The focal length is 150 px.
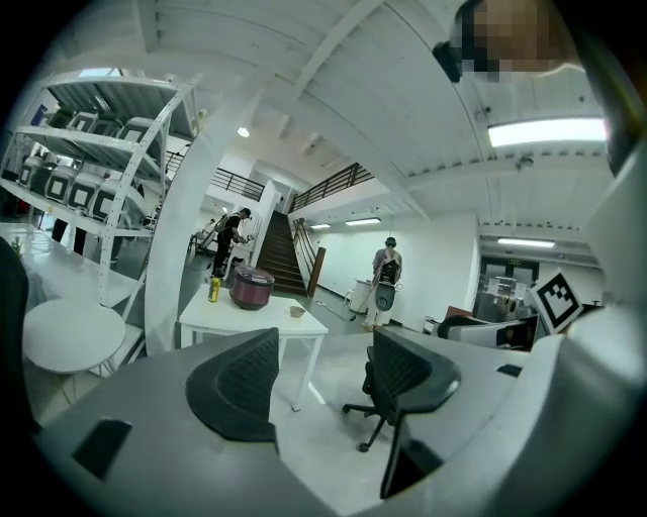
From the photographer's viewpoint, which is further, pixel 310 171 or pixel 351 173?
pixel 310 171

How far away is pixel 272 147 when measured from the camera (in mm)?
6436

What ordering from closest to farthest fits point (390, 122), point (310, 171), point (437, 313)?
point (390, 122), point (437, 313), point (310, 171)

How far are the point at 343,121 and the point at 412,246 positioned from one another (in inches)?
110.25

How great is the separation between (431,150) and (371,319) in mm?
2832

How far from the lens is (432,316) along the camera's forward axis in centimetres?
244.0

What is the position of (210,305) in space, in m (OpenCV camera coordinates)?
(-0.656, 0.281, 0.714)

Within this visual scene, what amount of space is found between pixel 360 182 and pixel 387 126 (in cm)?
183.8

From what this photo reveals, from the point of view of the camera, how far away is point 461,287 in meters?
2.172

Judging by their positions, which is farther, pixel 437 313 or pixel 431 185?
pixel 437 313

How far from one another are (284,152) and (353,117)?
6906 millimetres

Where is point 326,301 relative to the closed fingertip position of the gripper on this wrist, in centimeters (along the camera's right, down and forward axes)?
(-3.7, 107.5, 355.6)

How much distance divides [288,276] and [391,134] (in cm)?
366.3

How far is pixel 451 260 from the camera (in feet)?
7.971

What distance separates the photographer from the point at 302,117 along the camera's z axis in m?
1.346

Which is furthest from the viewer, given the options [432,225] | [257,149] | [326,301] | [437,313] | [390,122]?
[257,149]

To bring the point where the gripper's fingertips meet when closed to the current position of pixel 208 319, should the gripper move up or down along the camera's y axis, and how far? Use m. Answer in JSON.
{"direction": "down", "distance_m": 0.251}

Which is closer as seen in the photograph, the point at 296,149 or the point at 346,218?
the point at 346,218

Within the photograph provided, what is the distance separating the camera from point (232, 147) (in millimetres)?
5590

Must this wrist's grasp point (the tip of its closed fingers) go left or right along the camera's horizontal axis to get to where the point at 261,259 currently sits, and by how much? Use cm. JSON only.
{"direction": "left", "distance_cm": 137.1}

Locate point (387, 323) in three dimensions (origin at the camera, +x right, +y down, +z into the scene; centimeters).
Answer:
(124.3, 139.8, 285.8)

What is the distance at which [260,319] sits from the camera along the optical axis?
786 millimetres

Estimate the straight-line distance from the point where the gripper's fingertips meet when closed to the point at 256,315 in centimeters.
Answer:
87.8

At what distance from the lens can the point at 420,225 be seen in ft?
10.212

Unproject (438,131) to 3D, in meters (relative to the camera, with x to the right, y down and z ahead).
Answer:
(1.274, -1.431, 1.214)

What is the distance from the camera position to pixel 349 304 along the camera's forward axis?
3.638 metres

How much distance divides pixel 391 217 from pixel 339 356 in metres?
3.500
